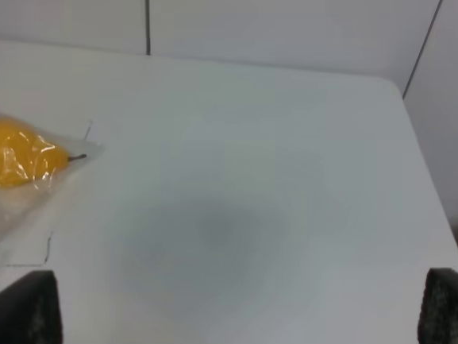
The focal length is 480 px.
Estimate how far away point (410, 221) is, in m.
0.54
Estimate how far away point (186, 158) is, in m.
0.57
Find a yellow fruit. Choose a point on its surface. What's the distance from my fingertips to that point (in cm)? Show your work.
Where the fingertips would meet: pixel (236, 299), depth: about 12.0 cm
Yellow fruit: pixel (10, 153), depth: about 49.5 cm
Forward = object depth - fingertip depth = 49.5 - 12.0 = 37.5 cm
Right of the fingertips: about -22.1 cm
Down from the fingertips: about -5.5 cm
Total distance = sqrt(forward^2 + right^2 + down^2) = sqrt(37.5^2 + (-22.1)^2 + (-5.5)^2) = 43.9 cm
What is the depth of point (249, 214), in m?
0.52
